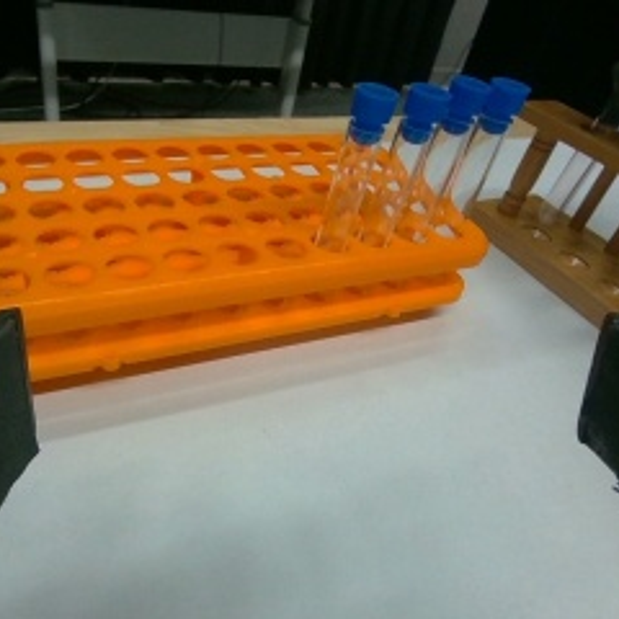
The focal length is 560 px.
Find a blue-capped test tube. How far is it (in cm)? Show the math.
Location: (429, 96)
Edges: (373, 243), (434, 87)
Span in pixels = sqrt((434 - 373)^2 + (243 - 87)^2) = 168 px
Physical span ≈ 6.9 cm
Distance from the camera = focal length * physical span / span in pixels = 560 * 6.9 / 168 = 23.0 cm
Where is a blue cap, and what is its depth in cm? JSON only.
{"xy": [375, 96], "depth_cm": 20.6}
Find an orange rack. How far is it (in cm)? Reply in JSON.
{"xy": [137, 238], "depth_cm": 23.0}
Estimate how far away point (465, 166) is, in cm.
25.2
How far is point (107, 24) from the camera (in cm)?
154.8
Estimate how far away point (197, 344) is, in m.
0.234
